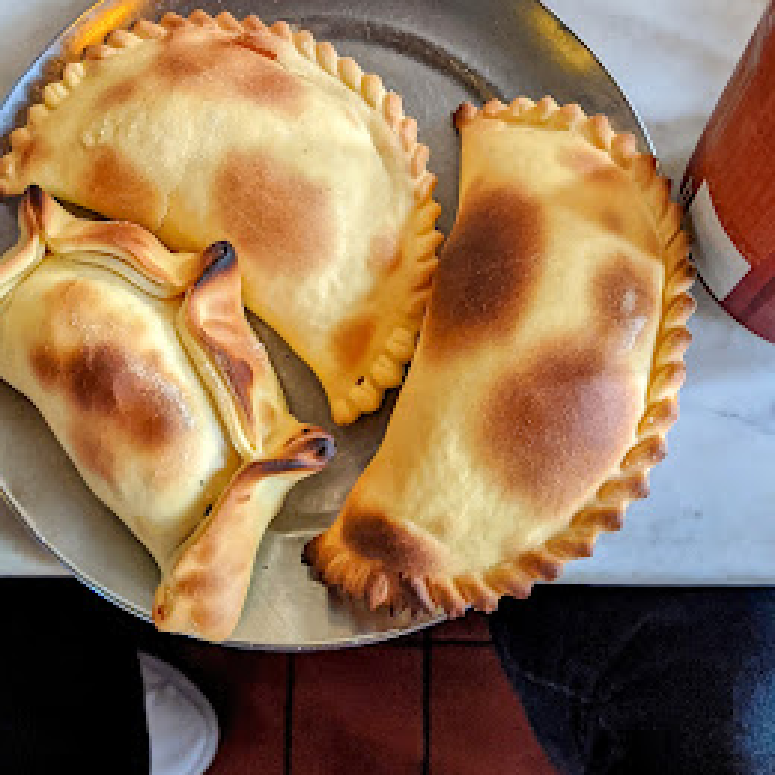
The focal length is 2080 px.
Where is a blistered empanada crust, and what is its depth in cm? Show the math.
Position in the image: (523, 368)
Edges: (439, 612), (612, 129)
Apparent size = √((612 − 439)² + (612 − 129)²) = 513 px
Physical size ≈ 16.0 cm
Distance from the camera = focal length × physical size ÷ apparent size = 2080 × 16.0 ÷ 513 = 64.9 cm
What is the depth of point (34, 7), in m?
0.785
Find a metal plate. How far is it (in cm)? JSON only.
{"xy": [433, 76], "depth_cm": 75.4}
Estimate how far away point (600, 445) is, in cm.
63.9
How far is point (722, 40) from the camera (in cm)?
76.1
